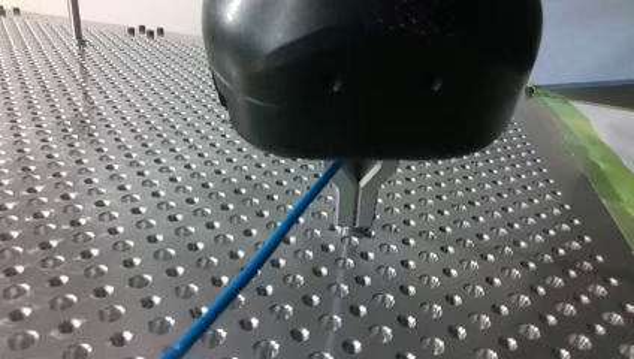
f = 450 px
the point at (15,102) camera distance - 0.357 m
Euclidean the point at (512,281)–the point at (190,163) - 0.201 m
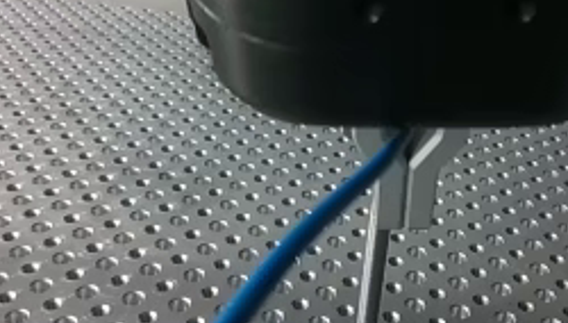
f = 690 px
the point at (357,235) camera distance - 0.351 m
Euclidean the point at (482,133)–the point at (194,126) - 0.190 m
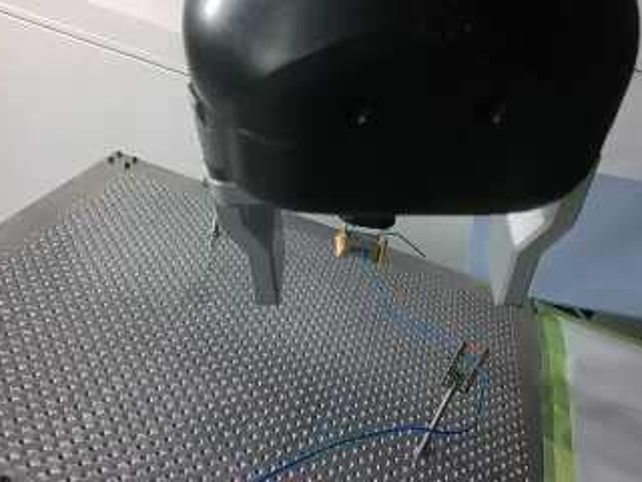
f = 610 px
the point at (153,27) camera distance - 1.694 m
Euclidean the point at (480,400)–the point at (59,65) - 1.363 m
